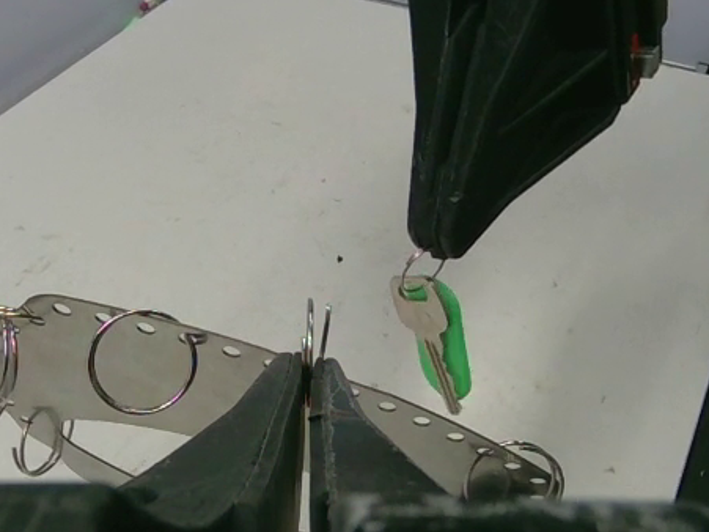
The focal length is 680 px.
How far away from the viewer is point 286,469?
0.105m

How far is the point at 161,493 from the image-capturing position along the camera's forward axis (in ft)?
0.238

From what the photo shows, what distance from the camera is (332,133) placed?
26.25 inches

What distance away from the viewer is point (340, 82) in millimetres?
729

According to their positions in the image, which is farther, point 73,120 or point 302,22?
point 302,22

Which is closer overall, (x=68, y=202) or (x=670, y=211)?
(x=670, y=211)

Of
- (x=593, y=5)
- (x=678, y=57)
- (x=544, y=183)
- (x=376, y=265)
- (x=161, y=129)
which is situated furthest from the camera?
(x=678, y=57)

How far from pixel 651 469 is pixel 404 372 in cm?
16.5

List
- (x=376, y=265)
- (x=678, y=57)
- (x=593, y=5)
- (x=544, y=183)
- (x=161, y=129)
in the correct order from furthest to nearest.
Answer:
(x=678, y=57) → (x=161, y=129) → (x=544, y=183) → (x=376, y=265) → (x=593, y=5)

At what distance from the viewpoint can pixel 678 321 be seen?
49.5 cm

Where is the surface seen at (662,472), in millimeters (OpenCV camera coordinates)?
(188, 126, 414)

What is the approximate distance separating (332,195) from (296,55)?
0.808 feet

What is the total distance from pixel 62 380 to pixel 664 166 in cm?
58.8

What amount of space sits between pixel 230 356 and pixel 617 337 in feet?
1.322

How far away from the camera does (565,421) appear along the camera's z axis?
0.442 m

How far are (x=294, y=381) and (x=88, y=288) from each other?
18.10 inches

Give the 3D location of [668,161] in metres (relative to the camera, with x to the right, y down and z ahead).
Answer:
(0.281, -0.093, 0.620)

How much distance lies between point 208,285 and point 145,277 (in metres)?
0.054

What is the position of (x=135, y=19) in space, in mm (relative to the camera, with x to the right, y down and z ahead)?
(-273, -306, 849)

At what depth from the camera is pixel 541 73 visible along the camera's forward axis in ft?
0.690

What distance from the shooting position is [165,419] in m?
0.152

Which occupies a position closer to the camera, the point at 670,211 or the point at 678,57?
the point at 670,211

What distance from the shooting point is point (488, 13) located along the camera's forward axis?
7.69 inches
